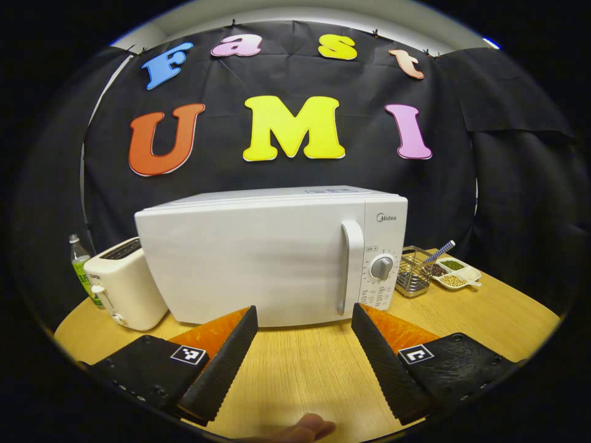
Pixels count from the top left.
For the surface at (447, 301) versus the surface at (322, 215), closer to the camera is the surface at (322, 215).
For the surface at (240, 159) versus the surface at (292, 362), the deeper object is the surface at (240, 159).
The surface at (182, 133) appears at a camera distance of 53.0 cm.
